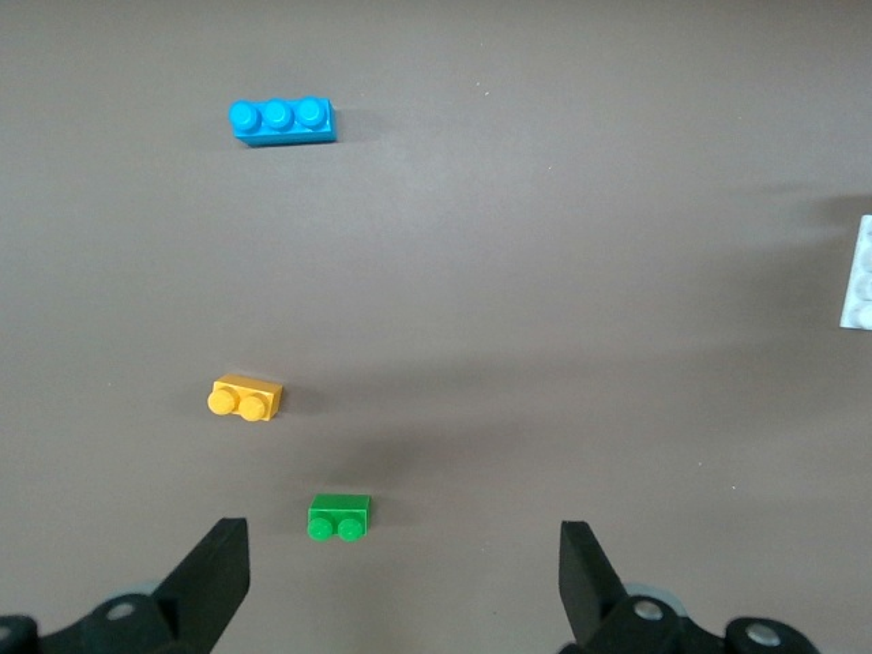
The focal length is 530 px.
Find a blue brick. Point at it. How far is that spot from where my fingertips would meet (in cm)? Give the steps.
Where the fingertips would meet: at (407, 532), depth: about 16.4 cm
Blue brick: at (277, 121), depth: about 50.2 cm
Ahead = object depth - fingertip depth = 50.2 - 16.4 = 33.8 cm
Right of the fingertips: about -14.5 cm
Down from the fingertips: about -26.4 cm
Distance = sqrt(ahead^2 + right^2 + down^2) = sqrt(33.8^2 + (-14.5)^2 + (-26.4)^2) = 45.3 cm
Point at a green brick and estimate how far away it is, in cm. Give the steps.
Position in the image: (341, 517)
Edge pixels: (308, 518), (368, 518)
Apparent span = 368 - 308 = 60 px
True span: about 6.4 cm
Distance from the camera = focal length * true span / apparent span = 530 * 6.4 / 60 = 56.5 cm
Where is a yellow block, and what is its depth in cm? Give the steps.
Position in the image: (250, 398)
Edge pixels: (212, 391), (279, 405)
Apparent span = sqrt((279 - 212)^2 + (405 - 391)^2) = 68 px
True span: about 6.7 cm
Distance from the camera = focal length * true span / apparent span = 530 * 6.7 / 68 = 52.2 cm
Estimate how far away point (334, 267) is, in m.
0.572
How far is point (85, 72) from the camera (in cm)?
53.3
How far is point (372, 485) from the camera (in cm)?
60.7
